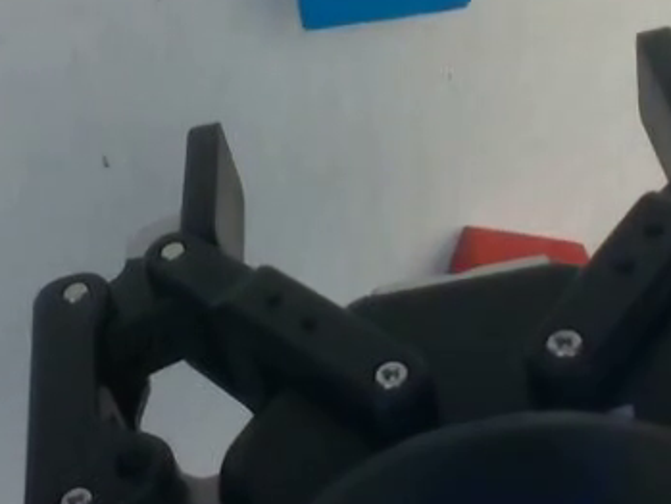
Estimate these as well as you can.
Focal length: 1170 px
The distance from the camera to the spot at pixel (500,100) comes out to 41.2 centimeters.
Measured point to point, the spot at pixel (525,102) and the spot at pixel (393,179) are 5.5 centimeters apart.
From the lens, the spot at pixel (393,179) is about 43.0 centimeters away.
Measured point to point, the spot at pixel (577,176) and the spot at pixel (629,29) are 6.0 centimeters apart.
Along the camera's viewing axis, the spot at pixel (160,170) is 42.0 centimeters out.
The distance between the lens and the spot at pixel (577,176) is 43.5 centimeters.
